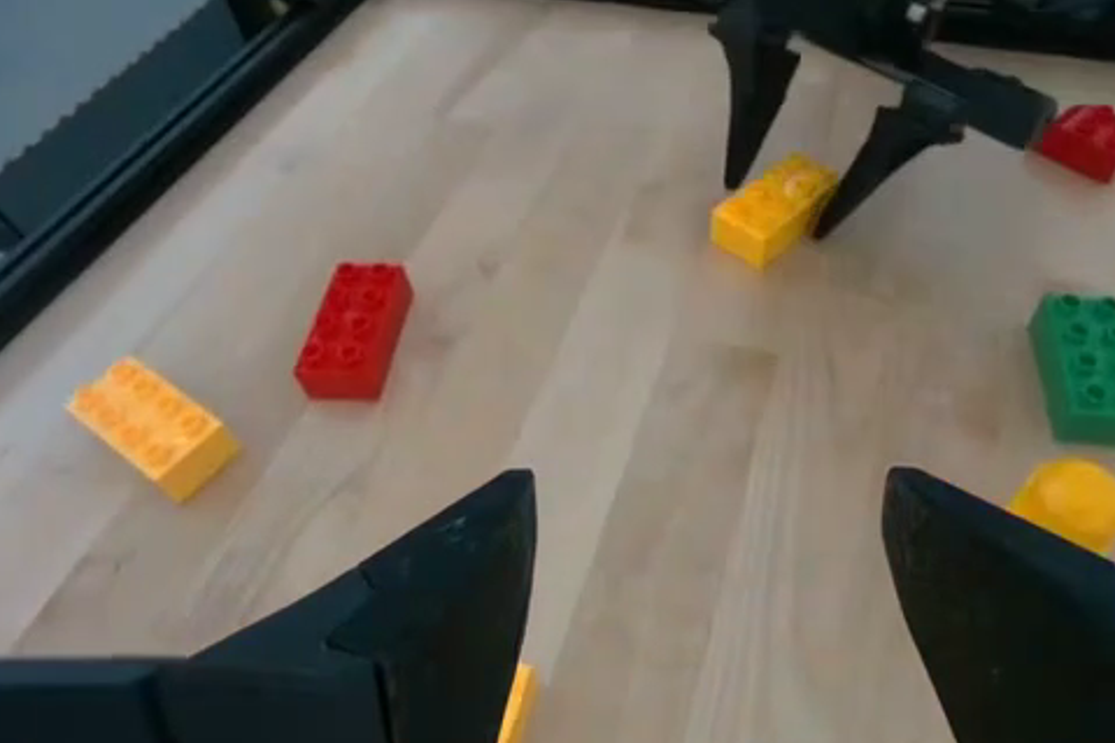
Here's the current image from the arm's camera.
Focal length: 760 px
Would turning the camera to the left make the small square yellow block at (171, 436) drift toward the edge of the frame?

No.

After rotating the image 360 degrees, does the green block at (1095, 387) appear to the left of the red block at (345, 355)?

No.

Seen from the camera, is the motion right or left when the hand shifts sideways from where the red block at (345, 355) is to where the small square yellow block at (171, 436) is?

Left.

